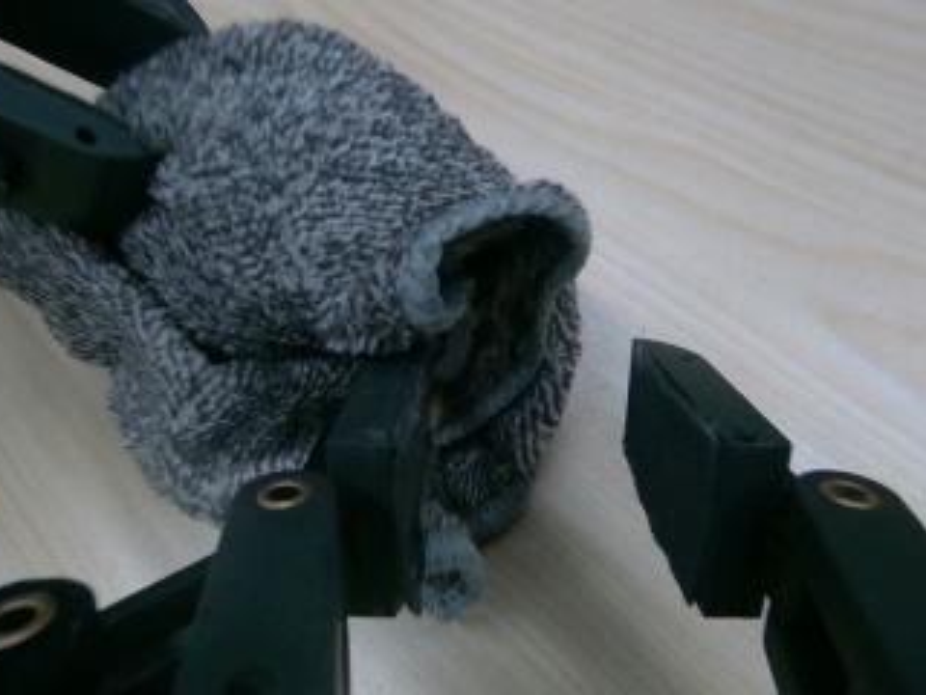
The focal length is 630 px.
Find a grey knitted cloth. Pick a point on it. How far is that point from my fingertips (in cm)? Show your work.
Where the fingertips would meet: at (526, 383), depth: about 11.2 cm
Grey knitted cloth: at (340, 241), depth: about 8.9 cm
Forward = object depth - fingertip depth = 8.9 - 11.2 = -2.3 cm
Right of the fingertips: about -2.8 cm
Down from the fingertips: about -2.1 cm
Straight-line distance = sqrt(forward^2 + right^2 + down^2) = sqrt((-2.3)^2 + (-2.8)^2 + (-2.1)^2) = 4.2 cm
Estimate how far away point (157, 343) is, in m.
0.10
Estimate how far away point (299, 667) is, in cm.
4.6
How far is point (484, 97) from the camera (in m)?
0.20
